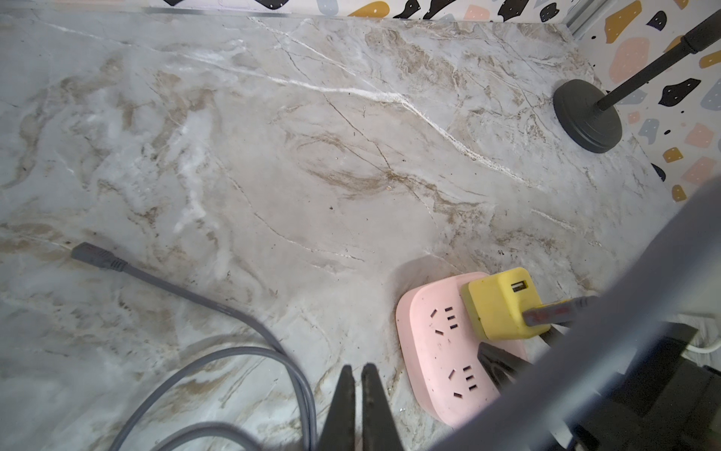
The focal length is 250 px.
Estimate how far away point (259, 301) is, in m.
0.193
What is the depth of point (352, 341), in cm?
20.2
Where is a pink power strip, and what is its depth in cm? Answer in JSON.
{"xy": [451, 384], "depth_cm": 18.3}
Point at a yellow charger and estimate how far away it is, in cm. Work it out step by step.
Location: (501, 295)
Endpoints: (470, 320), (539, 296)
Size in the image = √((539 - 470)² + (320 - 296)²) = 73 px
True size ≈ 4.8 cm
Distance from the camera = focal length × true size / size in the image = 250 × 4.8 / 73 = 16.4 cm
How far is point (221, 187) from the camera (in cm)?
21.0
